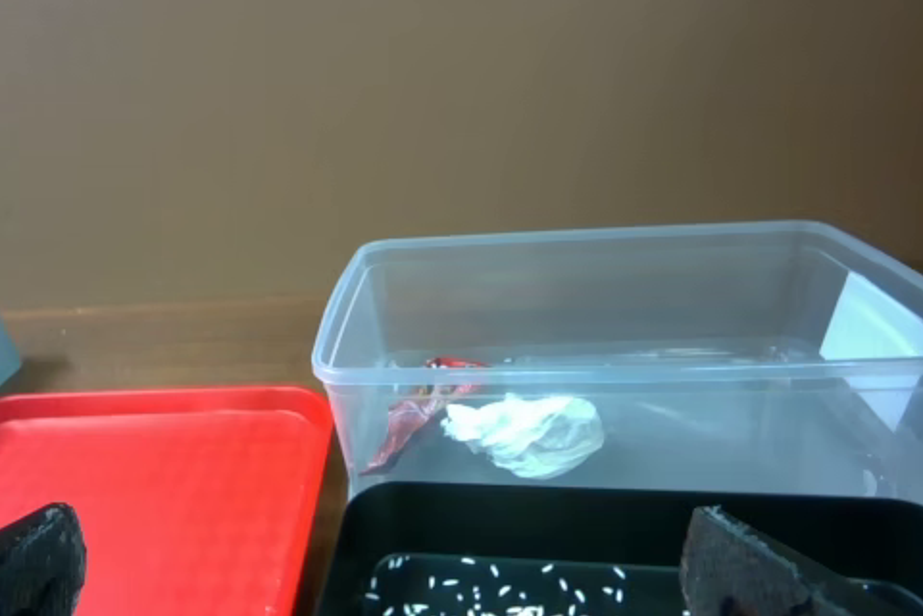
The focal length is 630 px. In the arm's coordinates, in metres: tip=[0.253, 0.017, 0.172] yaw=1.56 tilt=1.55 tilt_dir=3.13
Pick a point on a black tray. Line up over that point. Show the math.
Black tray: pixel (577, 532)
Where the gripper would land: below the picture
Gap right in the picture: about 0.079 m
Gap up in the picture: about 0.157 m
Picture right, in the arm's axes = (cos(yaw), sin(yaw)) = (cos(1.56), sin(1.56)) = (0.011, 1.000)
Picture up, in the arm's axes = (-sin(yaw), cos(yaw)) = (-1.000, 0.011)
Move = gap right * picture right + gap up * picture up = 0.079 * (0.011, 1.000) + 0.157 * (-1.000, 0.011) = (-0.156, 0.081) m
Target = tip + move = (0.253, 0.017) + (-0.156, 0.081) = (0.097, 0.098) m
Length of the move = sqrt((-0.156)^2 + 0.081^2) = 0.176 m
Already lined up (within 0.02 m)? 0.176 >= 0.02, so no
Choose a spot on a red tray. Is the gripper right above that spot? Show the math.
Red tray: pixel (185, 468)
Where the gripper would land: below the picture
Gap right in the picture: about -0.149 m
Gap up in the picture: about 0.249 m
Picture right, in the arm's axes = (cos(yaw), sin(yaw)) = (cos(1.56), sin(1.56)) = (0.011, 1.000)
Picture up, in the arm's axes = (-sin(yaw), cos(yaw)) = (-1.000, 0.011)
Move = gap right * picture right + gap up * picture up = -0.149 * (0.011, 1.000) + 0.249 * (-1.000, 0.011) = (-0.251, -0.146) m
Target = tip + move = (0.253, 0.017) + (-0.251, -0.146) = (0.002, -0.129) m
Length of the move = sqrt((-0.251)^2 + (-0.146)^2) = 0.290 m
Lined up (within 0.02 m)? 0.290 >= 0.02, so no
